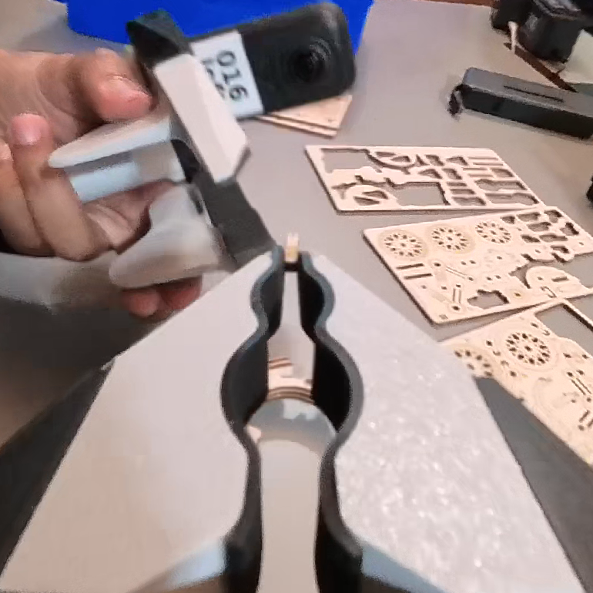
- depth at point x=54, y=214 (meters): 0.24
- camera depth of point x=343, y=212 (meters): 0.42
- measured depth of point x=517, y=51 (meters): 0.76
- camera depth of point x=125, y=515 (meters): 0.07
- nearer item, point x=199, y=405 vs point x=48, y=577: point x=48, y=577
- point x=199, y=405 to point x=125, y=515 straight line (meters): 0.02
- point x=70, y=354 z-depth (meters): 0.29
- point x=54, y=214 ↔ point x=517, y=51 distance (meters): 0.68
